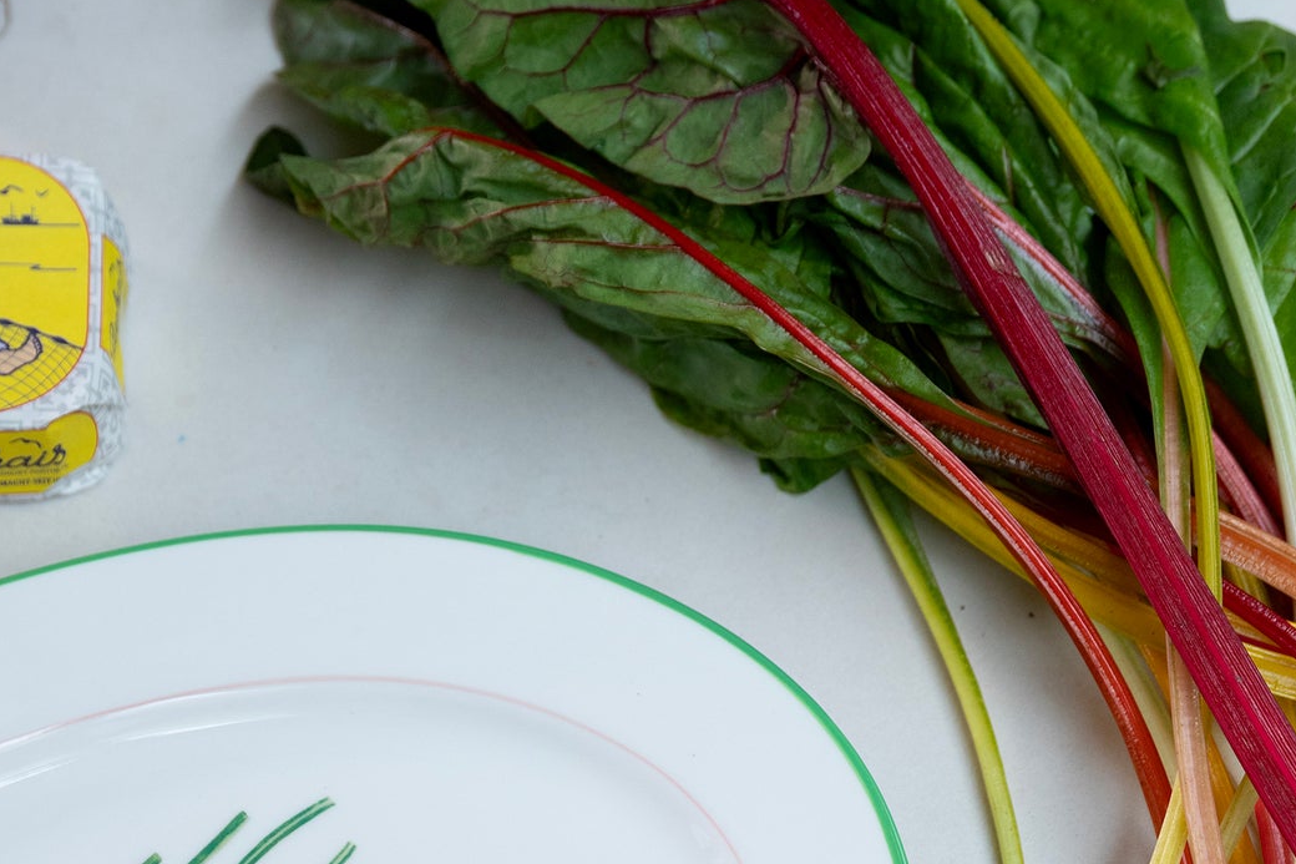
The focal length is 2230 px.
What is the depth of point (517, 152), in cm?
46.3
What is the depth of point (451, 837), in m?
0.458
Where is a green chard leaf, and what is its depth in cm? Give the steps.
Position in the image: (614, 287)
Edge pixels: (269, 136), (933, 392)
Apparent size = sqrt((933 - 269)**2 + (392 - 136)**2) = 712 px
Actual size ~ 14.9 cm
Depth = focal length * actual size / apparent size = 2230 * 14.9 / 712 = 46.7 cm
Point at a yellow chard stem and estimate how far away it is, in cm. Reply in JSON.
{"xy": [1200, 756], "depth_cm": 46.1}
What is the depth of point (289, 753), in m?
0.463
